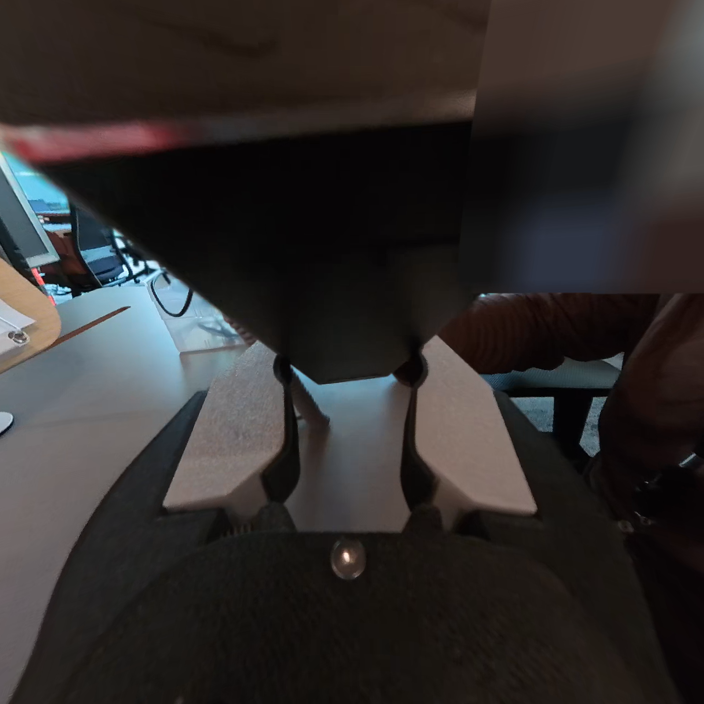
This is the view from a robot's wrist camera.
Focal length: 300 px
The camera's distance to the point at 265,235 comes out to 4.7 cm.
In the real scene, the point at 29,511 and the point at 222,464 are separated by 25.1 cm, point to point.
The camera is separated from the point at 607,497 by 29.5 cm.
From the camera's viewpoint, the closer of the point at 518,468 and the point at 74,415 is the point at 518,468.
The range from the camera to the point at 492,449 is 7.3 cm.
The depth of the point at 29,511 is 20.5 cm.
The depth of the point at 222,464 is 6.9 cm.
